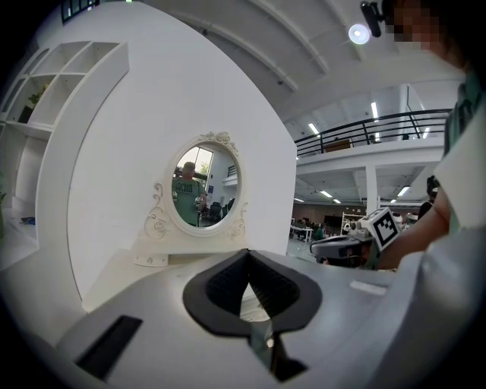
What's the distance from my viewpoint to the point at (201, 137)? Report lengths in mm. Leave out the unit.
666
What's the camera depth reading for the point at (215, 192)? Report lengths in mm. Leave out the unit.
772
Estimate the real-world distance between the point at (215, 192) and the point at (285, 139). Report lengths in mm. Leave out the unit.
1045
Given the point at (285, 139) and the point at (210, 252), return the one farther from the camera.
point at (285, 139)
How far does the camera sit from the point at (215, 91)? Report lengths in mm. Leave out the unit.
712
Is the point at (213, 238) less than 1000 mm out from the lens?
Yes.
